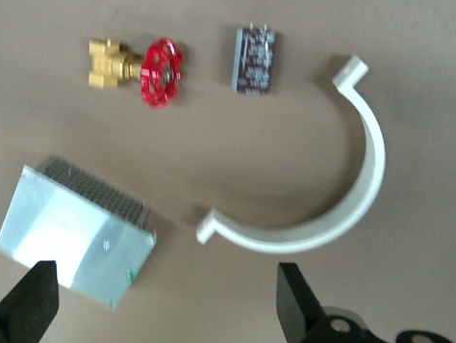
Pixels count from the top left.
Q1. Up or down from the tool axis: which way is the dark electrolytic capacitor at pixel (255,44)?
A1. up

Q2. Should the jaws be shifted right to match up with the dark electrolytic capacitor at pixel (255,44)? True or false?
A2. True

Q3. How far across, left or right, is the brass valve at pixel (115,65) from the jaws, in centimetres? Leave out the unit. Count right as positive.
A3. -4.7

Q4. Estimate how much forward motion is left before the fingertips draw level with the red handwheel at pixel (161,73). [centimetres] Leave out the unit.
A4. 11.2

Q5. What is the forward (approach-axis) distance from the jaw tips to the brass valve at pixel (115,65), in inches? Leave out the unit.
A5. 5.2

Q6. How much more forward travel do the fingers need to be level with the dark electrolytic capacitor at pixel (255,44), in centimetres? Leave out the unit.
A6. 11.2

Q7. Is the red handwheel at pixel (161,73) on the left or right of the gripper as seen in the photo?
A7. left

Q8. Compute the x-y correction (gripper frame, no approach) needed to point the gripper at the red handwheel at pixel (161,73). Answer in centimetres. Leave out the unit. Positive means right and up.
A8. [-1.1, 10.1]

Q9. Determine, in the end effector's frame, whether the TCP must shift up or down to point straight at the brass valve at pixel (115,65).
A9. up

